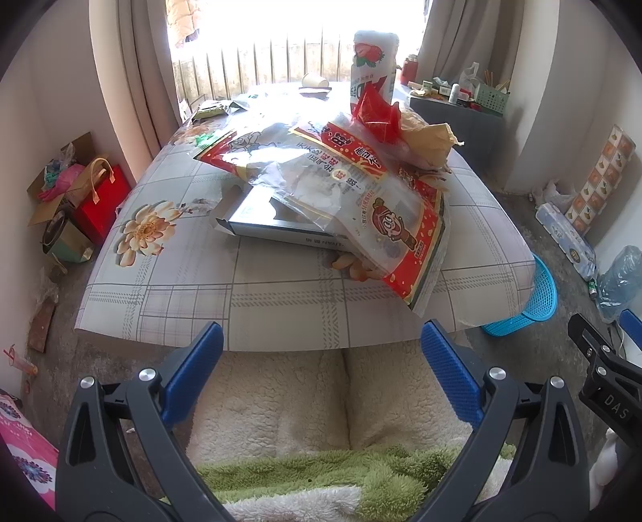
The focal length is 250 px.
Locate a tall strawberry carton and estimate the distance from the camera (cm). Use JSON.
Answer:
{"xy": [372, 60], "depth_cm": 24.3}

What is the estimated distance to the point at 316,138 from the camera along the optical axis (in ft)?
0.704

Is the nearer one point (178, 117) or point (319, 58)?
point (178, 117)

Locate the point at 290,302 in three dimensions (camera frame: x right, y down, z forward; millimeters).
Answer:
(-27, 39, 207)

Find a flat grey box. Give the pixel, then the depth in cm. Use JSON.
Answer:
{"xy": [273, 224], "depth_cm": 22.1}

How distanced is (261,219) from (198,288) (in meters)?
0.090

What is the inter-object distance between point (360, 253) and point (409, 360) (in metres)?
0.120

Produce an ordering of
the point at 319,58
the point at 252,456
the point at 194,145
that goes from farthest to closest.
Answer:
the point at 319,58
the point at 194,145
the point at 252,456

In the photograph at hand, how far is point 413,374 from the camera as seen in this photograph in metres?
0.202

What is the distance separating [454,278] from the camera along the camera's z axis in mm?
222

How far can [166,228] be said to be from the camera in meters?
0.257

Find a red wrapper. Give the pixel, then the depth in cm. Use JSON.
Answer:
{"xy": [377, 112], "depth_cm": 27.4}

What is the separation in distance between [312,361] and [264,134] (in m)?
0.221

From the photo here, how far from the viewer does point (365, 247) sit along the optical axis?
0.578ft

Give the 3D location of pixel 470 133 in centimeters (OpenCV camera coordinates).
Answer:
(74.7, -61.7, 97.3)

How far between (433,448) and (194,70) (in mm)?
2710

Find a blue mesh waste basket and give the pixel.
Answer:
[529,304]

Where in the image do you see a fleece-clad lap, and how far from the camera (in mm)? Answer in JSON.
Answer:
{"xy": [304, 401], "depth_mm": 190}

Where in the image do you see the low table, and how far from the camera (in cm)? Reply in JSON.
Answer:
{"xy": [192, 304], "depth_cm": 20.0}

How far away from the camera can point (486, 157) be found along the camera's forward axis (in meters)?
1.078

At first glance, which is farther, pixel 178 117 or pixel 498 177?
pixel 498 177

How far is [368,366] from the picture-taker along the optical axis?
0.226m

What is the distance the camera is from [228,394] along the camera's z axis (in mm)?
181
